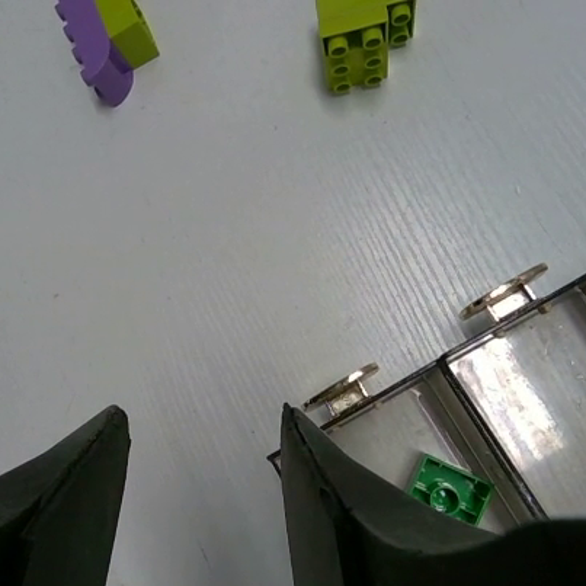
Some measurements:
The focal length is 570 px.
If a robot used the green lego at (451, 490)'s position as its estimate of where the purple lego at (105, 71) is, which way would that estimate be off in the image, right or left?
right

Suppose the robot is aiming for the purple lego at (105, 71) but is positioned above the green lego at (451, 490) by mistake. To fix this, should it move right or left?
left

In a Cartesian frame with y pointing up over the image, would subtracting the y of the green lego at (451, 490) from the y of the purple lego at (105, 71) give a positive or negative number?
positive

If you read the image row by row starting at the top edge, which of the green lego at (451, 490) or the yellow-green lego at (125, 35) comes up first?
the yellow-green lego

